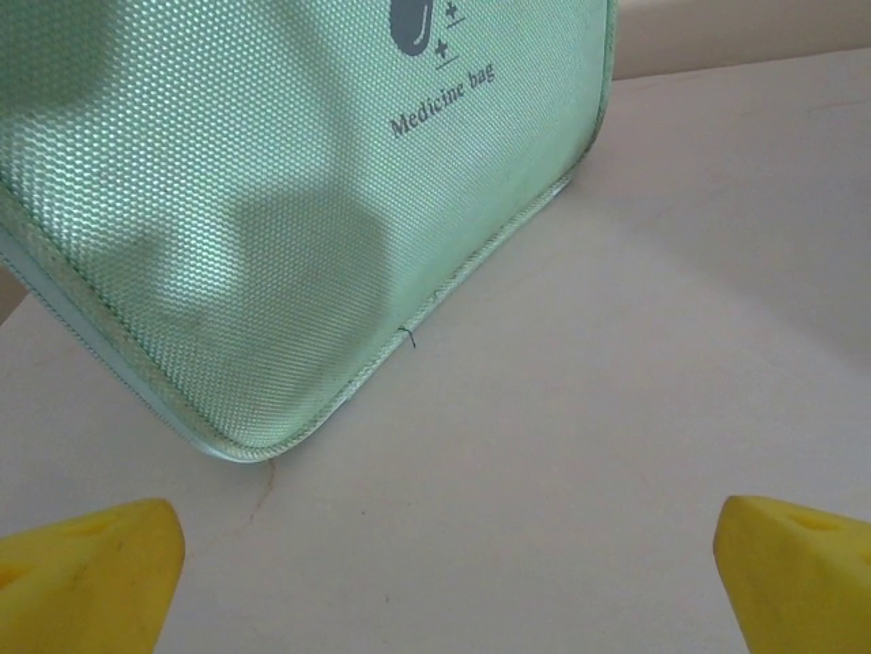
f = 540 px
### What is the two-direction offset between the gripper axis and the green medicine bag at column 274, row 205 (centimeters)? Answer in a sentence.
In the plane normal to the approach direction, the tool must move to align with the green medicine bag at column 274, row 205 by 4.8 cm to the left and 3.7 cm up.

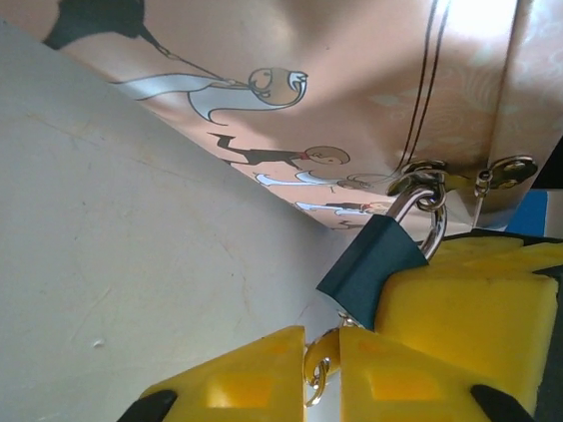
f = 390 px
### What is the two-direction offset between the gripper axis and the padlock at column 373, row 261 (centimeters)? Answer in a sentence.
In the plane normal to the approach direction, the tool must move to align with the padlock at column 373, row 261 by 1.2 cm to the right and 1.8 cm up.

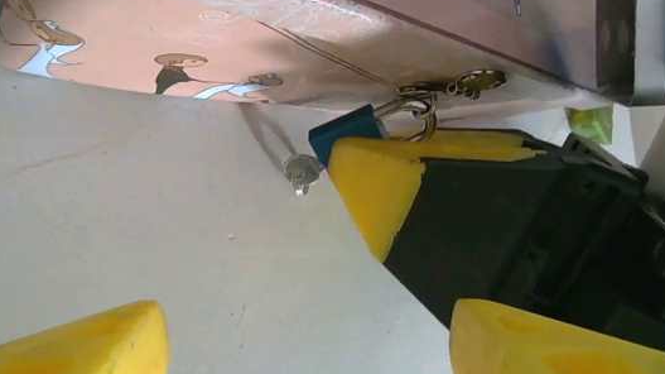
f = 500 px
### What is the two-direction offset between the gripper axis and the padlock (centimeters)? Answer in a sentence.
In the plane normal to the approach direction, the tool must move to align with the padlock by 1.3 cm to the right and 0.0 cm up.

